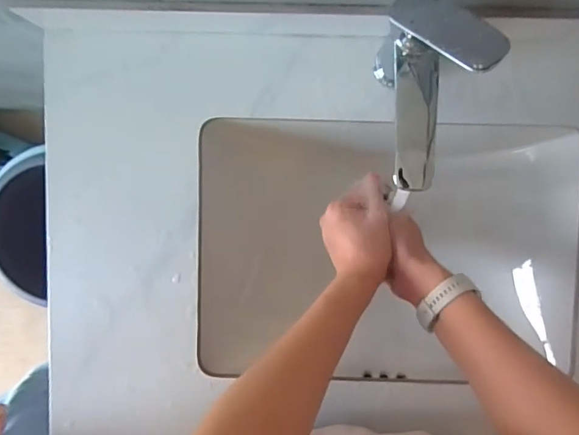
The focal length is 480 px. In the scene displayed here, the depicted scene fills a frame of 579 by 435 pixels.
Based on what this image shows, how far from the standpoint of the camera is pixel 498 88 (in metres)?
0.530

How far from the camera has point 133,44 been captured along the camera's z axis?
57.5 centimetres

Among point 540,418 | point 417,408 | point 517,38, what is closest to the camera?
point 540,418

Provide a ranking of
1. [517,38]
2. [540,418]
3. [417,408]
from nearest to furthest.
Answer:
[540,418]
[517,38]
[417,408]

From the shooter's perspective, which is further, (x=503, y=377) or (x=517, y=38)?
(x=517, y=38)

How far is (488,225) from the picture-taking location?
0.596m

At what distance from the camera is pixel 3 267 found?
108.8 cm

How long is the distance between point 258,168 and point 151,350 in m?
0.260

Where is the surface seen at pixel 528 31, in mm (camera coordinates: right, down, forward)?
(258, -201, 500)

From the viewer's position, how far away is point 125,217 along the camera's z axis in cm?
57.8

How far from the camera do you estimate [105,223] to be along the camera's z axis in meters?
0.582

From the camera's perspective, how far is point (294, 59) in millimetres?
559

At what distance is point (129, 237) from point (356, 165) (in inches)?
11.94

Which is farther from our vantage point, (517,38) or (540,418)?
(517,38)

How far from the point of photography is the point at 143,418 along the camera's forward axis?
1.934 feet

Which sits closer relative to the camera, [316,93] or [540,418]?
[540,418]

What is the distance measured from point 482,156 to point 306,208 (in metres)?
0.235

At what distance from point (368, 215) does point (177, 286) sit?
9.55 inches

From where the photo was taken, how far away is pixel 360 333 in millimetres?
626

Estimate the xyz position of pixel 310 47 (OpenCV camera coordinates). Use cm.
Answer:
(2.5, -19.8, 55.6)

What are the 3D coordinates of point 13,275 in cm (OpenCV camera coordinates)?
(-61.0, 12.9, 109.4)

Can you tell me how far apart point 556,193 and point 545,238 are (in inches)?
2.21

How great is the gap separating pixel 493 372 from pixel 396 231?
0.547 ft
